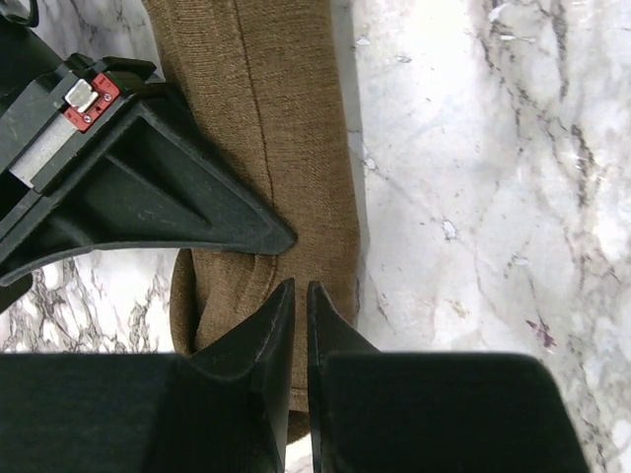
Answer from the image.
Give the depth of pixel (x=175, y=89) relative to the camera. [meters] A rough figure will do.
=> 0.16 meters
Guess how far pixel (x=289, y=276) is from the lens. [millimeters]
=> 175 millimeters
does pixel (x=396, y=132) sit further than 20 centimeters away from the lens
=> no
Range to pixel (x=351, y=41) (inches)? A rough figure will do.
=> 6 inches
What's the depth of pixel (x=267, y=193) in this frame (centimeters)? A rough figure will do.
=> 16 centimeters
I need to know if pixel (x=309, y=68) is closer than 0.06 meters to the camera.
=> no
